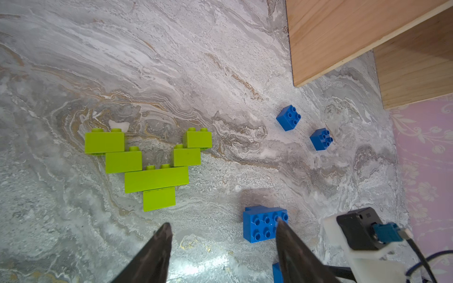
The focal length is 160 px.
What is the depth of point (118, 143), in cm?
16.1
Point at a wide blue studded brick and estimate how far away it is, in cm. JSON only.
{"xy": [262, 216], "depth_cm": 21.1}
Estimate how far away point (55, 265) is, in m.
0.15
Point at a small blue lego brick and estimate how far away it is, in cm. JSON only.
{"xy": [288, 118], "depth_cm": 28.3}
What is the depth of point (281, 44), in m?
0.34
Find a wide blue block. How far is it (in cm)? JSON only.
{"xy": [274, 267], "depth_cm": 24.8}
